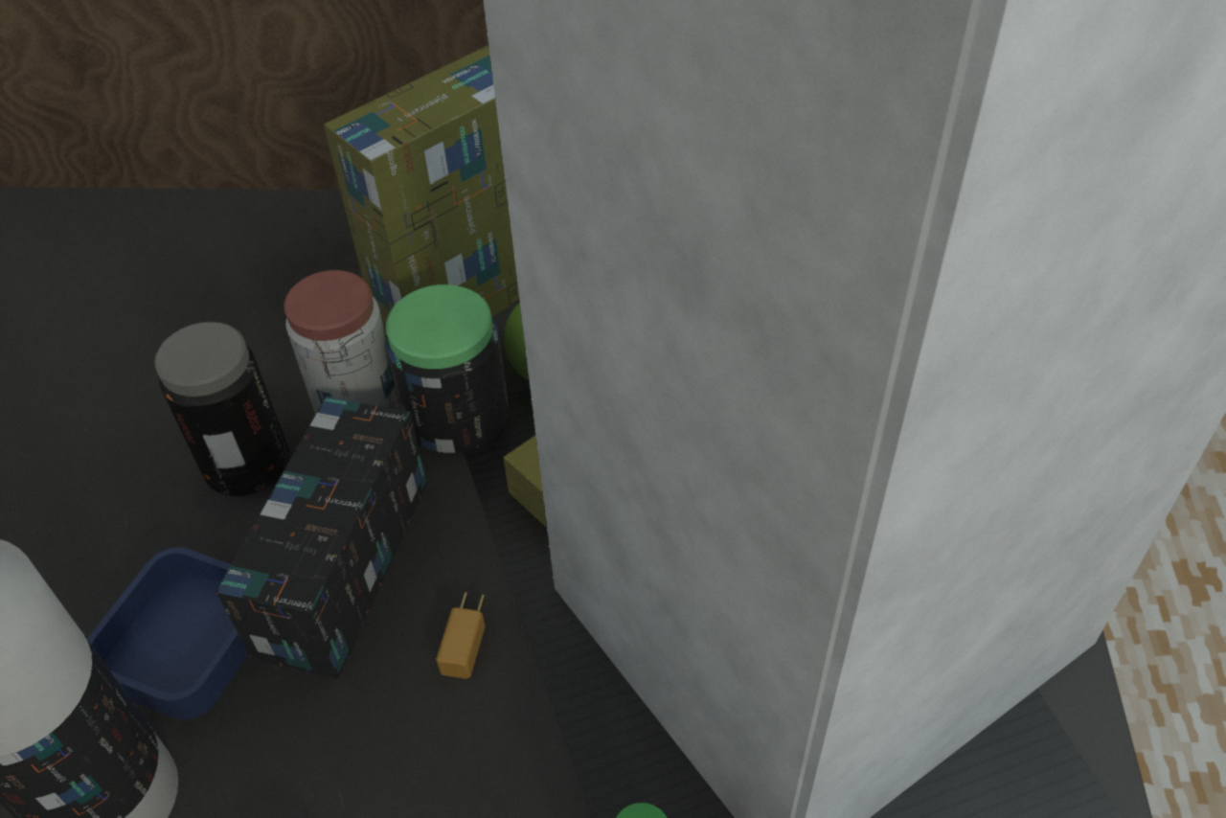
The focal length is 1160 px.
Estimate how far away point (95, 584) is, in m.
0.862
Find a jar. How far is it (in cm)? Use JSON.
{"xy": [340, 340], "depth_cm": 85.0}
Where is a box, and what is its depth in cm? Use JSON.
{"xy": [428, 187], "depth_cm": 89.6}
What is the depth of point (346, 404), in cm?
85.5
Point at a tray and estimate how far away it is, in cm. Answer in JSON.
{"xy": [171, 635], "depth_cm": 82.8}
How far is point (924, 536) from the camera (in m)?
0.465
